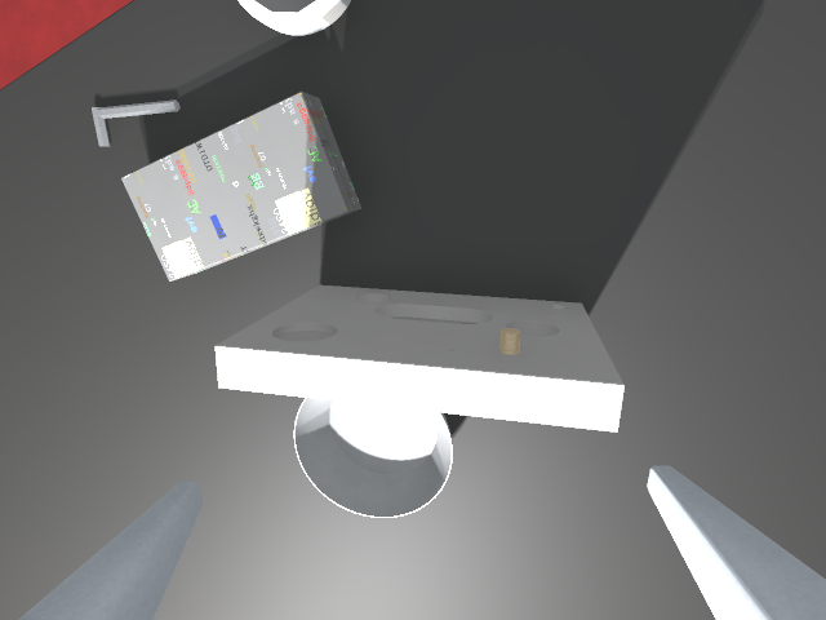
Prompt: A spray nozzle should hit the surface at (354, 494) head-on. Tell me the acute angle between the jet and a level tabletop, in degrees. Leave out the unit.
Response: 21

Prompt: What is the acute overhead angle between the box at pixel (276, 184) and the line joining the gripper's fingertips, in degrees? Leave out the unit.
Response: 19

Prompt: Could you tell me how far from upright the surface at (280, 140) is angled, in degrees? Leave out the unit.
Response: 90

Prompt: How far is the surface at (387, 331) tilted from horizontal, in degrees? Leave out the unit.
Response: 90

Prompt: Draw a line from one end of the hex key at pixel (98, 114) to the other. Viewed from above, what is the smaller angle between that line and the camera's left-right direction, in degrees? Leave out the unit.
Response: 3

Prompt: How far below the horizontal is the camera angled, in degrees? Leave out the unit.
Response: 71

